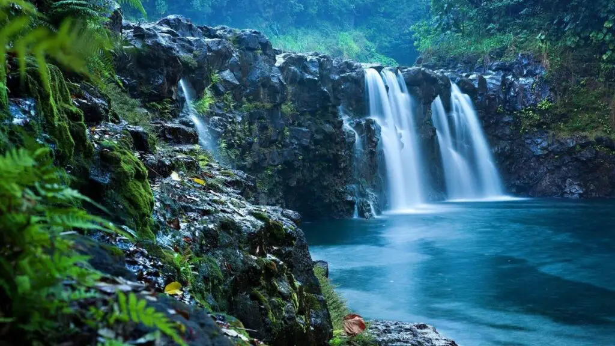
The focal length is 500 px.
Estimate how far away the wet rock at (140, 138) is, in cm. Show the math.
Edge pixels: (135, 125), (146, 152)
Actual span ≈ 26.6 cm
Span in pixels = √((146 - 135)² + (152 - 125)²) = 29 px
Depth = focal length × actual span / span in pixels = 500 × 26.6 / 29 = 458.6 cm
